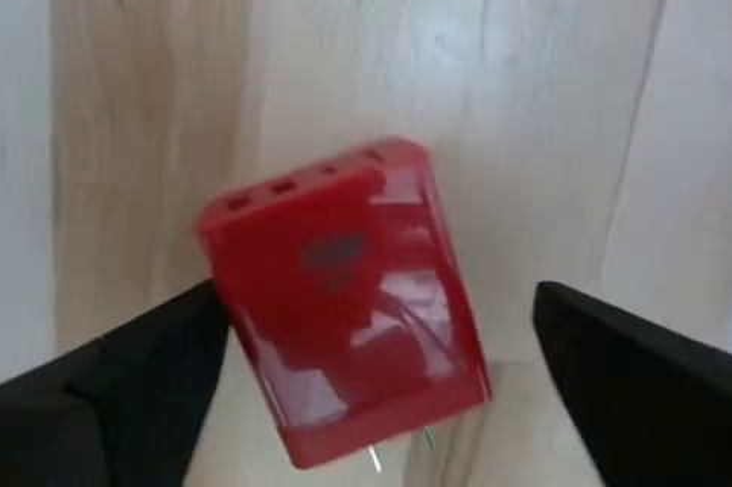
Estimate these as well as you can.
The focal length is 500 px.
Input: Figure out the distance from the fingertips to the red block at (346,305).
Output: The red block at (346,305) is 0.8 inches away.
